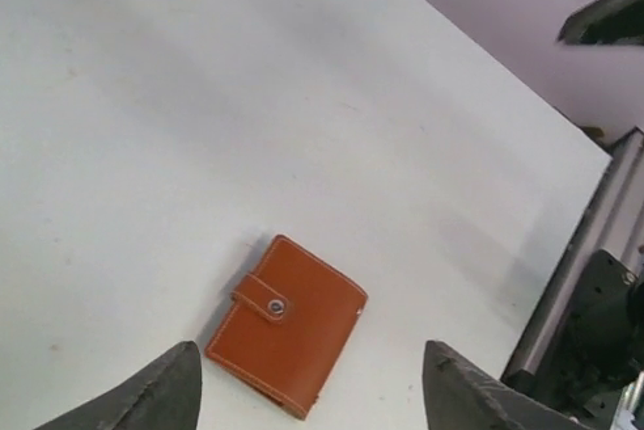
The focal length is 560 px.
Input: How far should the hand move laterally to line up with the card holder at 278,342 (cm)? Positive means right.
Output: -2.3
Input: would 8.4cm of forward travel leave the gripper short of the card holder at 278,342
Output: yes
